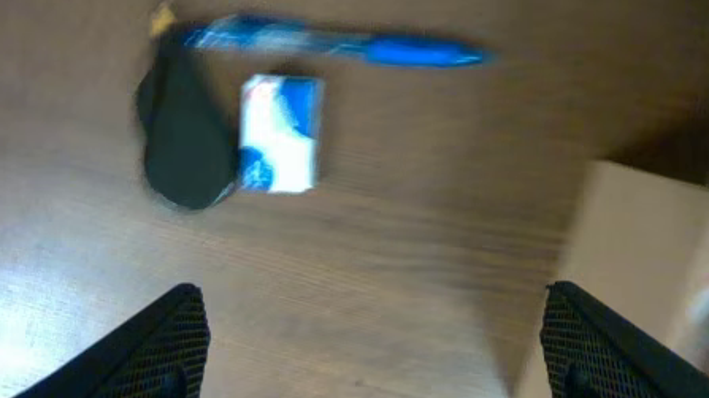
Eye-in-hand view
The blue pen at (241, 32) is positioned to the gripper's left.
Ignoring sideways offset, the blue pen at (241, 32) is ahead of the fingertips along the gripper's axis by 6.9in.
